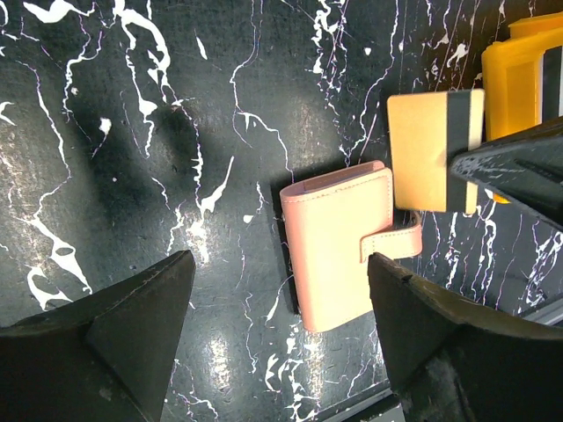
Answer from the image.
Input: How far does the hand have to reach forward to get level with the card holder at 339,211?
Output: It's 55 mm.
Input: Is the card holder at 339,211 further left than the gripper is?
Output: No.
